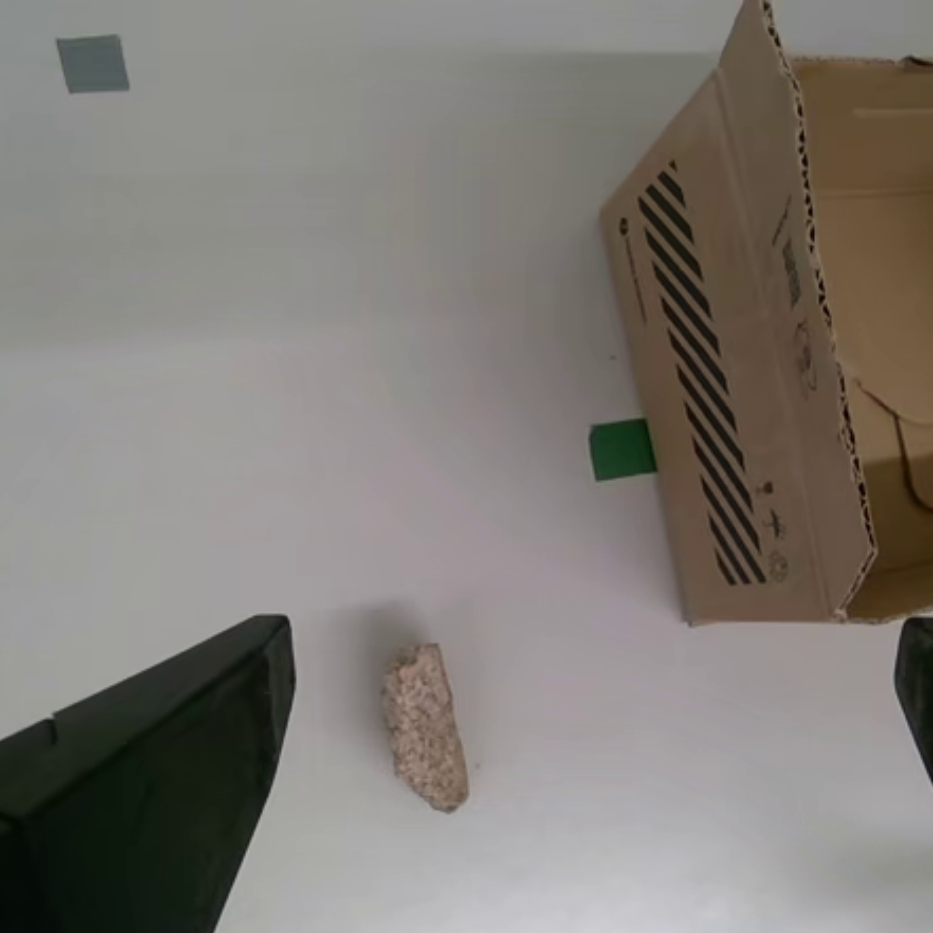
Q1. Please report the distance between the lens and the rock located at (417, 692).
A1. 300mm from the camera.

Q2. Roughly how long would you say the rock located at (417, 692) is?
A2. It measures roughly 61mm.

